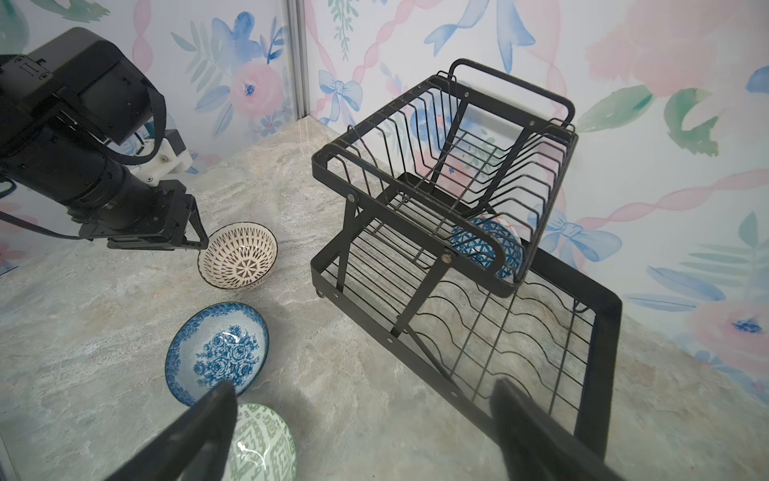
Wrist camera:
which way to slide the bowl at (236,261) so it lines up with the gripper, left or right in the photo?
right
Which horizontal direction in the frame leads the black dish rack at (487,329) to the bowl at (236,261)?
left
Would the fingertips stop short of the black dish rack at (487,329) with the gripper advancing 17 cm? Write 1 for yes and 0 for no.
1
